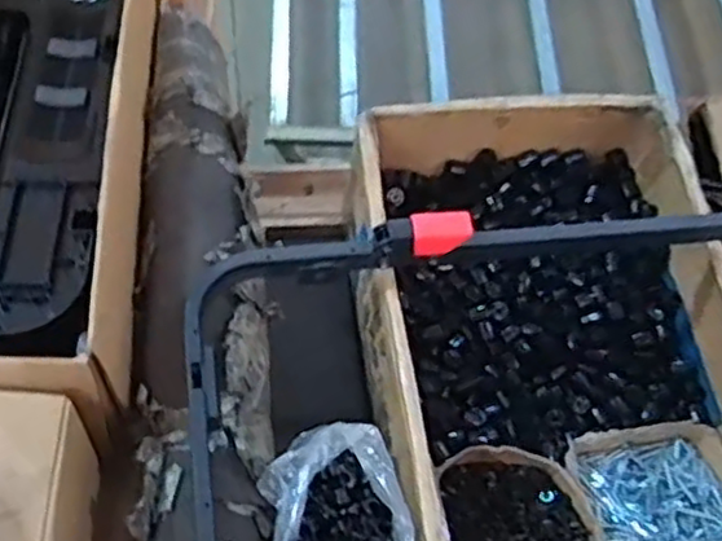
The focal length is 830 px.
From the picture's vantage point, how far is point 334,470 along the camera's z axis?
0.75 m

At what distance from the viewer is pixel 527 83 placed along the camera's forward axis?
7.163 feet

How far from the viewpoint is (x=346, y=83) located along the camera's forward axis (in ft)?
6.59

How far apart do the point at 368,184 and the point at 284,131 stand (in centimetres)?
102.2

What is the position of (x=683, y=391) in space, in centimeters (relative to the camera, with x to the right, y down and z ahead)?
(32.3, 13.0, 91.7)

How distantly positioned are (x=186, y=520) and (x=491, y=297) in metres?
0.46

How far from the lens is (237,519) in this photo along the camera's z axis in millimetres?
685

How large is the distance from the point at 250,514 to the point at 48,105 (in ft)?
1.58

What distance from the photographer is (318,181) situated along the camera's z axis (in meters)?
1.15

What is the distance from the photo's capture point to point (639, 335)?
3.121 ft

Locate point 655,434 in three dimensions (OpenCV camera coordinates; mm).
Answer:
(284, 167, 873)

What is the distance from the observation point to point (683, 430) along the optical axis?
90.4 cm

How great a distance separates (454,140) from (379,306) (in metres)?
0.28

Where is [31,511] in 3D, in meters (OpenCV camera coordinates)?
(-0.260, 0.190, 0.608)

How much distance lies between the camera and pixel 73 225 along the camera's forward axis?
76.9 centimetres

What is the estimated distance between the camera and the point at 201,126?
35.95 inches

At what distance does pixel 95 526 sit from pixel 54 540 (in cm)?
12.9
